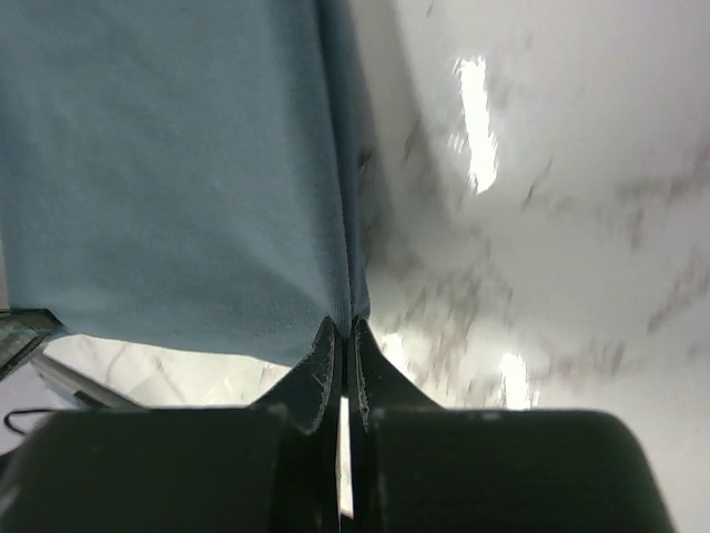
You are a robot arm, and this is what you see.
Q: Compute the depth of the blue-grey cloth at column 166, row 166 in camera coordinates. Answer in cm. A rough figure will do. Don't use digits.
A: Seventeen centimetres.
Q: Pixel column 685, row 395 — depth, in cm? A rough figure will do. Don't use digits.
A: Twelve centimetres.
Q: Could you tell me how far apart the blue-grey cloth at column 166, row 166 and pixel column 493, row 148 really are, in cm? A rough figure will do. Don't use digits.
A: Twelve centimetres.
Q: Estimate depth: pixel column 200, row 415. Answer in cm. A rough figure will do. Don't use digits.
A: Three centimetres.
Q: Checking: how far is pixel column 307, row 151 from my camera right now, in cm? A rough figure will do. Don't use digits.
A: Thirteen centimetres.
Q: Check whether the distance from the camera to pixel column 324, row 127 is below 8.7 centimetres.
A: No.
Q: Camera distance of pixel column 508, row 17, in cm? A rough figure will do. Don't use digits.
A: Ten centimetres.
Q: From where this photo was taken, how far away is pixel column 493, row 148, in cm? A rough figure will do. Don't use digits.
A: Twelve centimetres.
